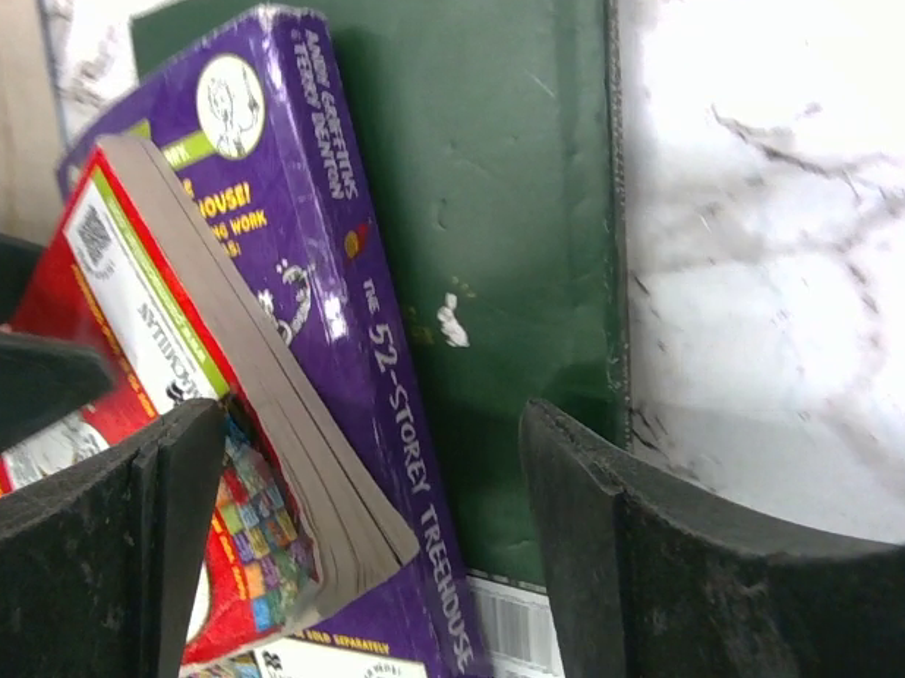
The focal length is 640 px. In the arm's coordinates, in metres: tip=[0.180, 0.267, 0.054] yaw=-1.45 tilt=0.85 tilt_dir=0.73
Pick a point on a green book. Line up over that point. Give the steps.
Green book: pixel (476, 62)
Going straight down, the gripper lands at: (389, 404)
Gap right in the image: about 0.014 m
Gap up in the image: about 0.080 m
Image right, in the arm's axes = (cos(yaw), sin(yaw)) = (cos(-1.45), sin(-1.45)) = (0.121, -0.993)
Image up, in the arm's axes = (-sin(yaw), cos(yaw)) = (0.993, 0.121)
Move = gap right * image right + gap up * image up = 0.014 * (0.121, -0.993) + 0.080 * (0.993, 0.121) = (0.081, -0.004) m
Target = tip + move = (0.180, 0.267) + (0.081, -0.004) = (0.261, 0.263) m
Distance to move = sqrt(0.081^2 + (-0.004)^2) = 0.081 m
Lined up to begin with (within 0.02 m)? 0.081 >= 0.02, so no
